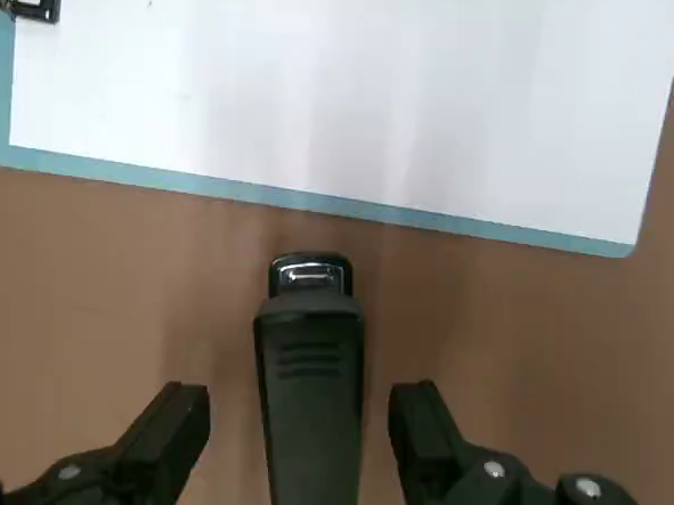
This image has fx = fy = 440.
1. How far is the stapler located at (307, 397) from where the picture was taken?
It's 14.4 centimetres away.
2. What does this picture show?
A black stapler lies on a brown surface between two black gripper fingers, below a white sheet with a blue border.
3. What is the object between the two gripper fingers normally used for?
It is normally used to fasten sheets of paper together.
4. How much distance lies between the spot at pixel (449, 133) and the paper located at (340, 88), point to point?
Approximately 5.5 centimetres.
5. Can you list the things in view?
A black stapler, a white sheet with a blue border, part of a small black object in the top left corner, two gripper fingers and a brown surface.
